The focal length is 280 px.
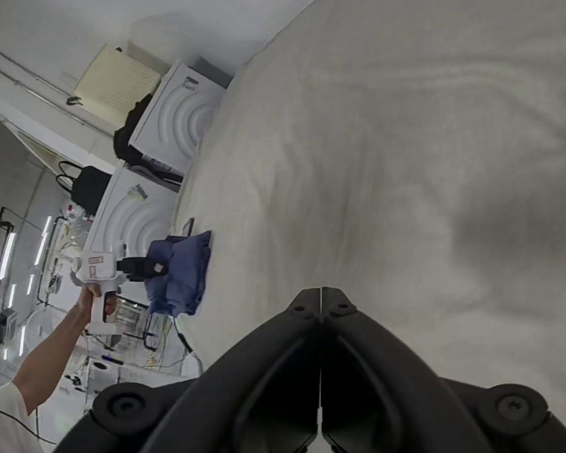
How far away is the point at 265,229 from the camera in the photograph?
0.428 m

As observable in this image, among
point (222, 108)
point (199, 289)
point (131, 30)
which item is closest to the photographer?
point (199, 289)

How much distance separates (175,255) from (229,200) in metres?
0.196

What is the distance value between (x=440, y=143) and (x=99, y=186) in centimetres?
147.1

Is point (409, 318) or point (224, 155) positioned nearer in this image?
point (409, 318)

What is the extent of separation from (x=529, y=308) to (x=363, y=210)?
0.175m

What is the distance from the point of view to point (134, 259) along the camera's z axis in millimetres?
621

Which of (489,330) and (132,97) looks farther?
(132,97)

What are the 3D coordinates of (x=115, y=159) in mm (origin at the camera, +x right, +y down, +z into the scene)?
(-1300, -449, 1896)

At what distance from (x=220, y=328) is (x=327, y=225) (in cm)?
29.1

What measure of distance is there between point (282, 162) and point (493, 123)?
0.330 m

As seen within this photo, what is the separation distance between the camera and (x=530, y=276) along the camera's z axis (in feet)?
0.413

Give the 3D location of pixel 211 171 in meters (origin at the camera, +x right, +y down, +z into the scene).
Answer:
(-0.230, -0.167, 0.865)

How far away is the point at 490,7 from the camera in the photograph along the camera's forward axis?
0.170 meters

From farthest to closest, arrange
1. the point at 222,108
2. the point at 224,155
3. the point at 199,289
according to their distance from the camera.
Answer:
the point at 222,108 > the point at 224,155 > the point at 199,289

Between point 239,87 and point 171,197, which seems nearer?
point 239,87

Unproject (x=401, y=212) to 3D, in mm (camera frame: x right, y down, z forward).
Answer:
(101, -10, 228)

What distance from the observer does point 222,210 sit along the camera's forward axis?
0.630 meters

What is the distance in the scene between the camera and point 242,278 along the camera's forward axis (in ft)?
1.459

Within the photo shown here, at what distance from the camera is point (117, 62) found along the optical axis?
133.4 centimetres

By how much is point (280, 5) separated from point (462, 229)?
1.220 metres

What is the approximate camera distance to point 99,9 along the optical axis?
3.739ft

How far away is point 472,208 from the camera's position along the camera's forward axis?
171mm
